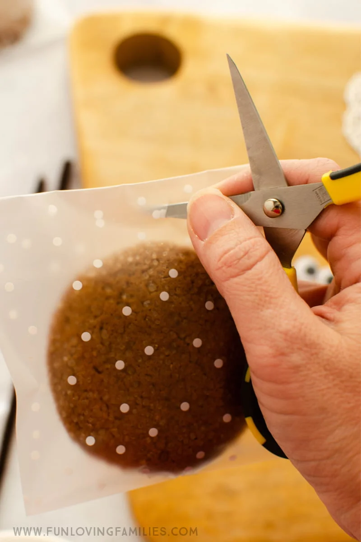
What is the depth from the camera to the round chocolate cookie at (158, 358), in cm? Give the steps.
Opposite edges: (147, 244), (147, 471)
Real size across the view ≈ 6.8 cm
Apparent size = 471 − 244 = 227 px
Focal length ≈ 830 px
Distance = focal length × real size ÷ apparent size = 830 × 6.8 ÷ 227 = 24.9 cm
